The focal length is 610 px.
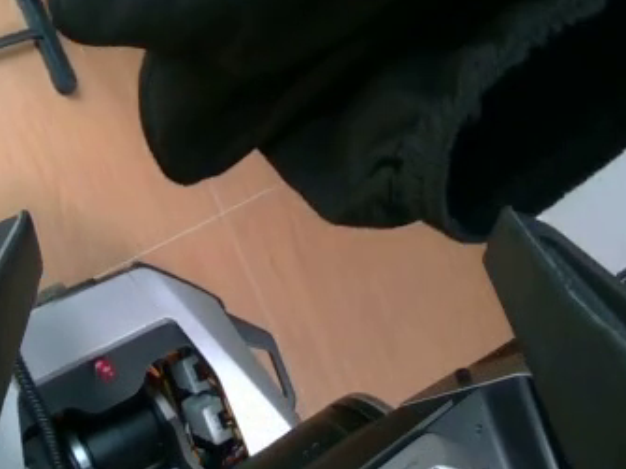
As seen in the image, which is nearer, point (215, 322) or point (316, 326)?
point (215, 322)

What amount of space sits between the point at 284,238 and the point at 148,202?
333 millimetres

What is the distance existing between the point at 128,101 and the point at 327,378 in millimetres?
760

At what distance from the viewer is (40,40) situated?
1.120 m

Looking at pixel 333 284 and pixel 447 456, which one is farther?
pixel 333 284

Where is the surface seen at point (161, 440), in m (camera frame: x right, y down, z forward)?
(-0.246, 0.334, 0.959)

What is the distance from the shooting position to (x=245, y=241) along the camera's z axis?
135.0 cm

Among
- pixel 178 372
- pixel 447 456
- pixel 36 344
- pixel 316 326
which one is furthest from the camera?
pixel 316 326

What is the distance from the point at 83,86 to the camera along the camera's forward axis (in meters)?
1.174

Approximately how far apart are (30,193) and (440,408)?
93.4 centimetres

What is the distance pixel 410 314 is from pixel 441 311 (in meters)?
0.110

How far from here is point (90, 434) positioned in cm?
91.1

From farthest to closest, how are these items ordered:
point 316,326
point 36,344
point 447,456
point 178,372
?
point 316,326
point 178,372
point 36,344
point 447,456

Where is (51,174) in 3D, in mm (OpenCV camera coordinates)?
(-503, -117, 1122)

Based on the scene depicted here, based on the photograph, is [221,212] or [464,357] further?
[464,357]

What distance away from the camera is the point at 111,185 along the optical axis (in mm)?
1189

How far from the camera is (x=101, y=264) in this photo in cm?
116.3

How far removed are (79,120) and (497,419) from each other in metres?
0.997

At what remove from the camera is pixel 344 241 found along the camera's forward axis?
1.507 metres

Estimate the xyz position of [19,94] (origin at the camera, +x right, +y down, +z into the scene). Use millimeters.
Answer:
(-556, -269, 1101)

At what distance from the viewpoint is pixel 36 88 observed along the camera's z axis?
1.120 meters

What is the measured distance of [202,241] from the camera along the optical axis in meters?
1.292
